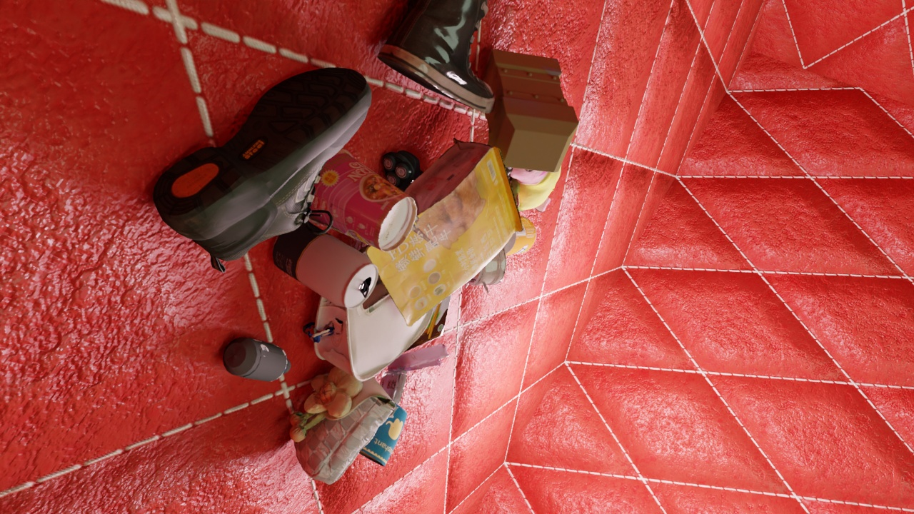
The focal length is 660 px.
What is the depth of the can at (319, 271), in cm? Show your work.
Opposite edges: (277, 238), (372, 291)
Actual size ~ 12.4 cm
Size in the image = sqrt((372 - 277)**2 + (291 - 238)**2) = 109 px
Depth = focal length * actual size / size in the image = 660 * 12.4 / 109 = 75.1 cm
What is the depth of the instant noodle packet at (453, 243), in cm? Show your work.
Opposite edges: (505, 168), (386, 289)
Actual size ~ 22.9 cm
Size in the image = sqrt((505 - 386)**2 + (289 - 168)**2) = 170 px
Depth = focal length * actual size / size in the image = 660 * 22.9 / 170 = 88.9 cm
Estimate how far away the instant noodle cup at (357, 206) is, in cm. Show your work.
Opposite edges: (319, 173), (407, 236)
Actual size ~ 12.5 cm
Size in the image = sqrt((407 - 319)**2 + (236 - 173)**2) = 108 px
Depth = focal length * actual size / size in the image = 660 * 12.5 / 108 = 76.4 cm
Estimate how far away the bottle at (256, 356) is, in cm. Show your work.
Opposite edges: (223, 351), (289, 369)
Actual size ~ 8.3 cm
Size in the image = sqrt((289 - 223)**2 + (369 - 351)**2) = 68 px
Depth = focal length * actual size / size in the image = 660 * 8.3 / 68 = 80.6 cm
